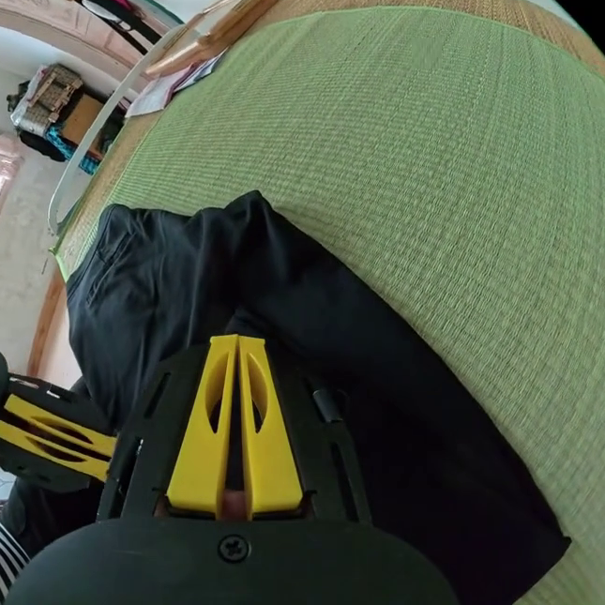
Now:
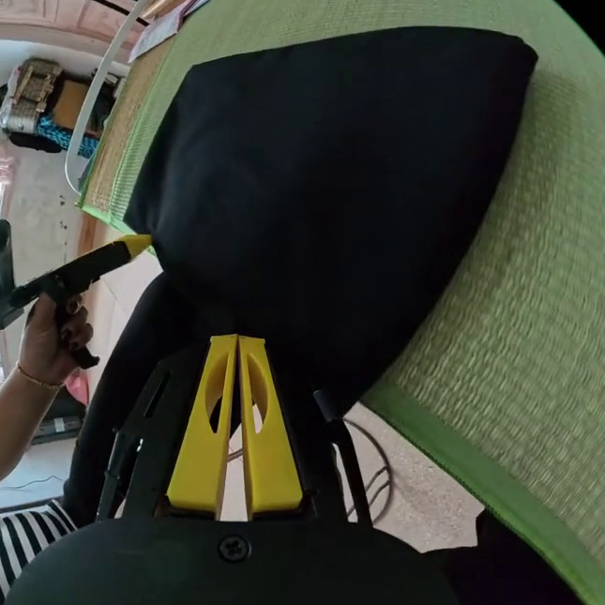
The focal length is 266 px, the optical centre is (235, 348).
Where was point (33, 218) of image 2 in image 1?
[24, 218]
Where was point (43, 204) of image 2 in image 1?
[36, 208]
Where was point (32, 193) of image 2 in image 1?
[28, 194]
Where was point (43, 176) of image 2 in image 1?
[43, 180]
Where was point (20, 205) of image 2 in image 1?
[14, 203]
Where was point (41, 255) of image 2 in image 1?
[24, 255]
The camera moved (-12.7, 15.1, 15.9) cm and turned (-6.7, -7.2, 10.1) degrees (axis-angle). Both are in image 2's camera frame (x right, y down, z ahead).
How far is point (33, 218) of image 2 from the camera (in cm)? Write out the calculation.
Match in image 1: (24, 218)
Lens distortion: too large to triangulate
Depth ≈ 277.2 cm
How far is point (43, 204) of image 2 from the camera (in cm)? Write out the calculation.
Match in image 1: (36, 208)
Lens distortion: too large to triangulate
Depth ≈ 275.8 cm
